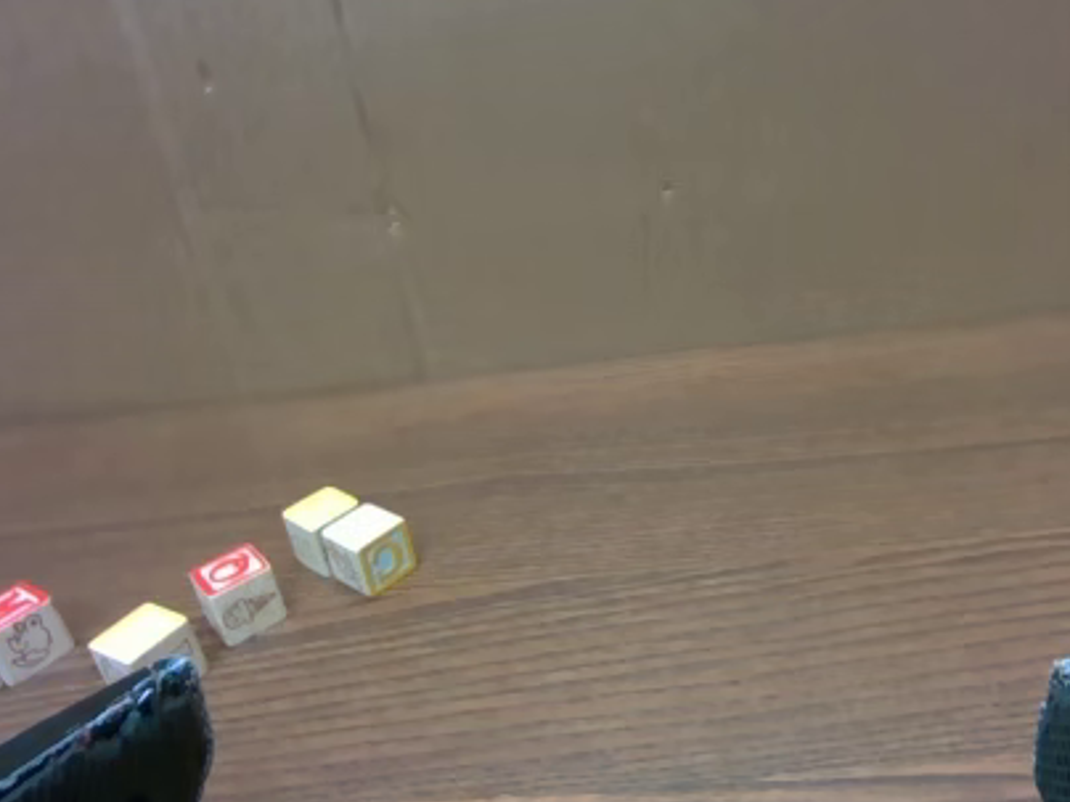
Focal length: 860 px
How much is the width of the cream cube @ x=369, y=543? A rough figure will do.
4 centimetres
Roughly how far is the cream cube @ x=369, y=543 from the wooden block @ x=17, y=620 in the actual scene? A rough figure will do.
16 centimetres
